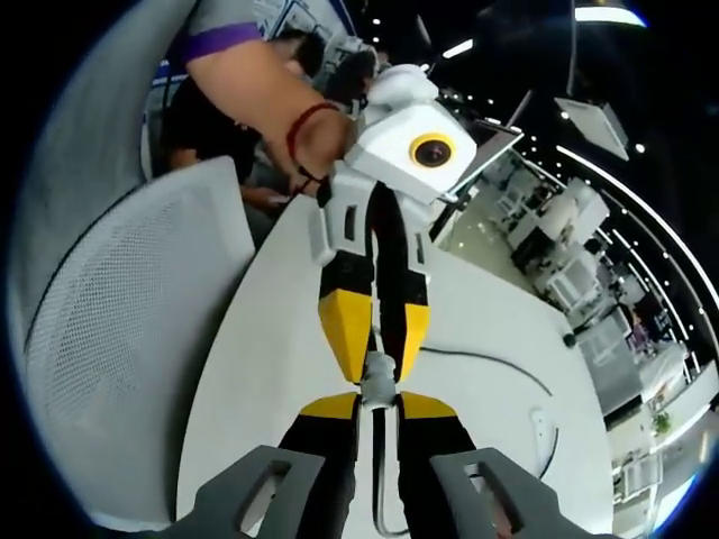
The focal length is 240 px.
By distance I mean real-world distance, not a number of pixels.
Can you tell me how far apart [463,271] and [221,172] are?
59.1 cm

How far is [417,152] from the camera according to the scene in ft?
0.408

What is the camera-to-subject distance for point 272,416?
214 millimetres

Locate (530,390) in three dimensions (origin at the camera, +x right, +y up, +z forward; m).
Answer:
(0.364, -0.250, 0.404)

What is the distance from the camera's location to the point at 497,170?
4.422 metres

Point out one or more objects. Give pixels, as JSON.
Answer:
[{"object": "cable", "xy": [378, 472]}]

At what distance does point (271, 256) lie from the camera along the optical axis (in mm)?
367

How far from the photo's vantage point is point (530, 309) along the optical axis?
2.195ft

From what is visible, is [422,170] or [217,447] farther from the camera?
[217,447]

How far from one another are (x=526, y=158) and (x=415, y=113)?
19.229ft

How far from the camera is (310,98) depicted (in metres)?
0.178

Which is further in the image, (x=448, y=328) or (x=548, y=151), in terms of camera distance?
(x=548, y=151)

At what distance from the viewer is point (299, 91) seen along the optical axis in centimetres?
17.6

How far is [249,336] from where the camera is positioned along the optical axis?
266mm

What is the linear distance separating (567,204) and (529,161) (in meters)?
2.373

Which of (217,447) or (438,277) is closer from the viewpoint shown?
(217,447)

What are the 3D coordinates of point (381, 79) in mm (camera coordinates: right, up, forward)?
(8, 123, 109)

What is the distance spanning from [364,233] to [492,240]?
13.019 ft
